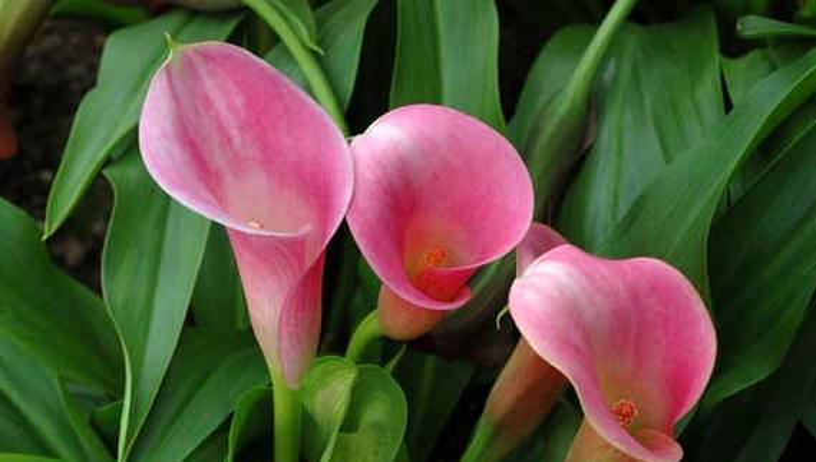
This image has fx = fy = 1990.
### Compute the depth of the green leaf @ (643, 119) in camera coordinates. Report lengths in millimetres.
720 millimeters, roughly.

### Along its longest axis, how long is the calla lily funnel shape @ (254, 181) in millimetres?
It's 97 millimeters long.

### Depth of the calla lily funnel shape @ (254, 181) from the viewer in millimetres?
The calla lily funnel shape @ (254, 181) sits about 594 millimeters away.

### What is the direct line distance between the broad green leaf @ (148, 281) and the green stem @ (364, 336) in millimetres?
Around 87 millimeters, point to point.

